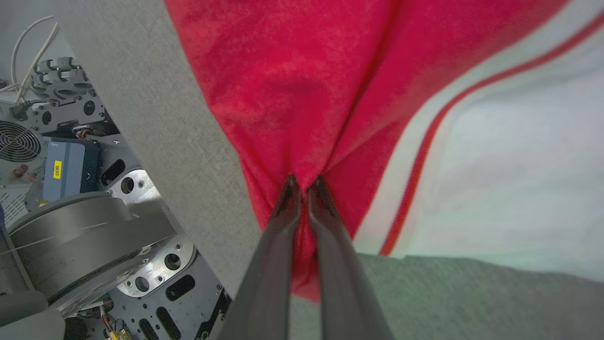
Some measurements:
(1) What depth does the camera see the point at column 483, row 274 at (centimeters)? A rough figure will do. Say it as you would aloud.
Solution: Ten centimetres.
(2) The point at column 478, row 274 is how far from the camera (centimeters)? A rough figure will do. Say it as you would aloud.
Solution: Ten centimetres.
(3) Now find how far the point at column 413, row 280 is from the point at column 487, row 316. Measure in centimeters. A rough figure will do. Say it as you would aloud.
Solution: Four centimetres.
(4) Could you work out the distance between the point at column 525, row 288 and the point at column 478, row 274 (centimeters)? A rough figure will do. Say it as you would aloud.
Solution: Two centimetres.
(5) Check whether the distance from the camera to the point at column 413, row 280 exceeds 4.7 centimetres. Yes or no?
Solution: Yes.
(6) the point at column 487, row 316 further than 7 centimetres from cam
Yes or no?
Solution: Yes.
